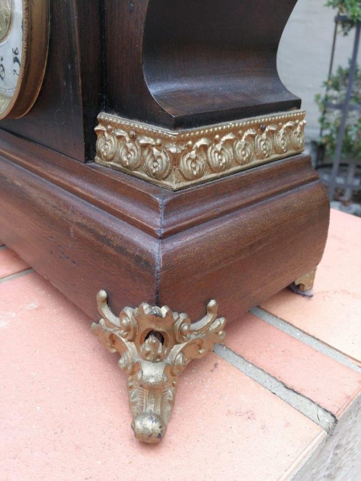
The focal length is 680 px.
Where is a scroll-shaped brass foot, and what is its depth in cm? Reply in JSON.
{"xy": [154, 356], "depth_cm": 32.6}
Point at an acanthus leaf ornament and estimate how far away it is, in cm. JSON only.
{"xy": [197, 147], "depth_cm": 33.5}
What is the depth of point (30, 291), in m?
0.430
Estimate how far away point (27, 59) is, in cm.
35.1
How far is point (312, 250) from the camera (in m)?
0.414
